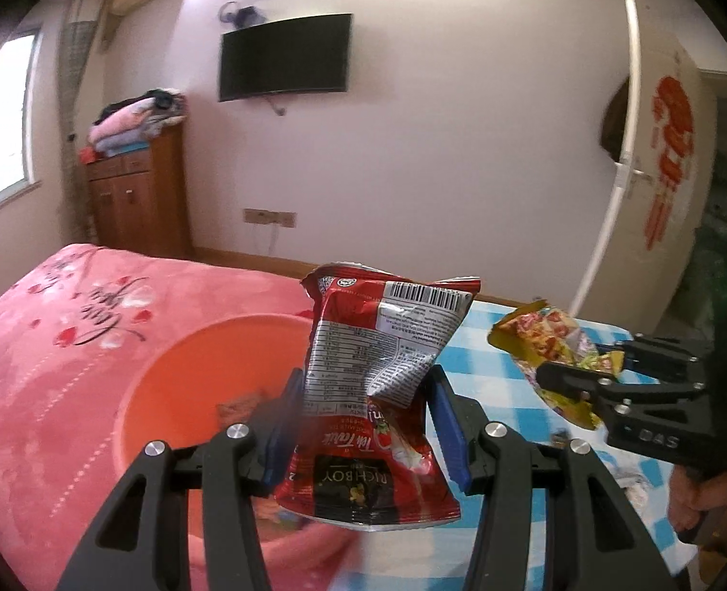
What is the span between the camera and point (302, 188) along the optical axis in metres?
1.505

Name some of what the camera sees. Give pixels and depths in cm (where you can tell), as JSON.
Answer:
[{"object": "red snack packet", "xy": [372, 394], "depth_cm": 10.1}, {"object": "orange basin", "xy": [180, 370], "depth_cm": 23.0}, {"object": "pink blanket", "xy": [60, 322]}]

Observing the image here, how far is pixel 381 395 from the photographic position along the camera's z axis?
10.1 centimetres

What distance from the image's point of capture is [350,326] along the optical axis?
0.109m

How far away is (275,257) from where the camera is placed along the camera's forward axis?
1773 millimetres

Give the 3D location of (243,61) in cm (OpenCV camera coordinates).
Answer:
(-62.6, -121.1, 106.8)

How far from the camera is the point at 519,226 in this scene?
4.488 ft

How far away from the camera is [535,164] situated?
1175 millimetres

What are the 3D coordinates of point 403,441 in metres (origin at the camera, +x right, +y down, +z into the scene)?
(0.014, 0.053, 0.097)

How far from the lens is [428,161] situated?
1.303 m

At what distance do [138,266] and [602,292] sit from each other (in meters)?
1.874

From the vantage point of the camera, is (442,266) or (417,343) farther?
(442,266)

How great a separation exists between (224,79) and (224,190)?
2.296 feet

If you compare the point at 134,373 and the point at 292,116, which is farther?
the point at 292,116

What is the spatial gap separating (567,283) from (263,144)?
1918 mm

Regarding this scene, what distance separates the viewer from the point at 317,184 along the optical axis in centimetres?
148.0

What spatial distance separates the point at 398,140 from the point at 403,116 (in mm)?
126

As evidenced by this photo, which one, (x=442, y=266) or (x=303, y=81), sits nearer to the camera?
(x=303, y=81)
